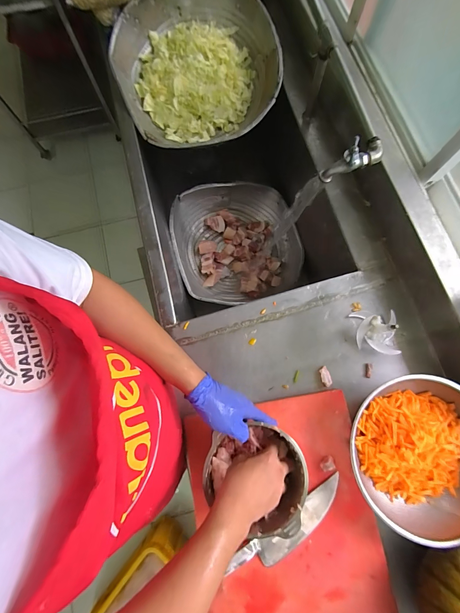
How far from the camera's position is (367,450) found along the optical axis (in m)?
0.564

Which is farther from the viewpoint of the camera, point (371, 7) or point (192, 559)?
point (371, 7)

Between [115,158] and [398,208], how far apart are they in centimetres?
165.6

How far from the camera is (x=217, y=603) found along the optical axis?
0.529 metres

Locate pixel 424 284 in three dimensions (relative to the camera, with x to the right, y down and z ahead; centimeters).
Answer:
(41.3, -4.8, 60.2)

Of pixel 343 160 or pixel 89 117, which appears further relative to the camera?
pixel 89 117

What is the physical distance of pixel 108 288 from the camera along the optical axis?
1.429ft

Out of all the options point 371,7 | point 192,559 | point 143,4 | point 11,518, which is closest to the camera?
point 11,518

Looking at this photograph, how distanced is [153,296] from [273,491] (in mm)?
473

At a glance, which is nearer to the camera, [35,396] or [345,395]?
[35,396]

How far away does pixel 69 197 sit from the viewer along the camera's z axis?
71.79 inches

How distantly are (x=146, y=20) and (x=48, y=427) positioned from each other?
44.35 inches

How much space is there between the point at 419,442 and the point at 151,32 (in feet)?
4.157

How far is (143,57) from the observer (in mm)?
861

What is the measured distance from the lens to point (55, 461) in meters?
0.231

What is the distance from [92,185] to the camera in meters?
1.767

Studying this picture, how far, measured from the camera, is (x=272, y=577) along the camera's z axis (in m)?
0.537

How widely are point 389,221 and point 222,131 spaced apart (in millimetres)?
620

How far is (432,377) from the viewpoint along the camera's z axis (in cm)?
54.7

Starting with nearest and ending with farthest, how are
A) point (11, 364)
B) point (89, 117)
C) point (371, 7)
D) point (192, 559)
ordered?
point (11, 364) < point (192, 559) < point (371, 7) < point (89, 117)

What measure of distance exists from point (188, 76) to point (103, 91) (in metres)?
0.879

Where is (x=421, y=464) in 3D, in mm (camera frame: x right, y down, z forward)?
(358, 294, 540)

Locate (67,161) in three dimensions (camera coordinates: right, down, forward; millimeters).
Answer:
(-1037, -931, 1783)
